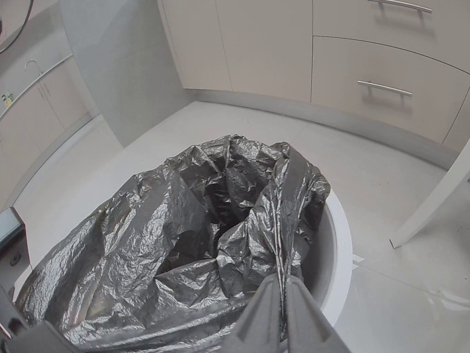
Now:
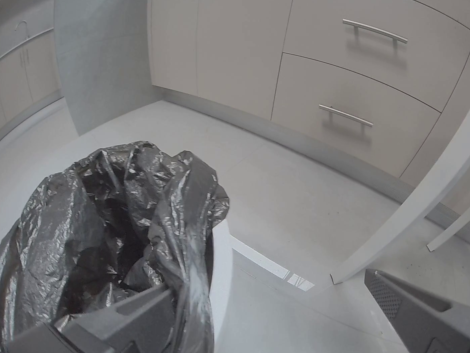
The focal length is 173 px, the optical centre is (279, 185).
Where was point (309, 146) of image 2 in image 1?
[350, 122]
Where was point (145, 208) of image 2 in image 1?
[246, 191]
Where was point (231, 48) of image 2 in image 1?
[260, 40]
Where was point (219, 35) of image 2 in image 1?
[245, 30]
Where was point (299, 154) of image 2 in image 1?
[342, 131]
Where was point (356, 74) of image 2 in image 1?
[389, 47]
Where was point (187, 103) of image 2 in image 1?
[222, 99]
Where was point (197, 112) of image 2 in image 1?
[233, 106]
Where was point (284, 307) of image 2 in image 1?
[352, 272]
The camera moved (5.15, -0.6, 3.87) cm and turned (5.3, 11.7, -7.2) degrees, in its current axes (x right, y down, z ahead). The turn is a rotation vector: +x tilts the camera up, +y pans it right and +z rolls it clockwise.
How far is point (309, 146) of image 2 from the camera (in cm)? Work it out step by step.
In image 1: (350, 122)
Lens distortion: too large to triangulate
Estimated depth: about 63.9 cm
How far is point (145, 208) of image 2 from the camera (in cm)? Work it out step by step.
In image 1: (246, 191)
Lens distortion: too large to triangulate
Estimated depth: about 13.9 cm
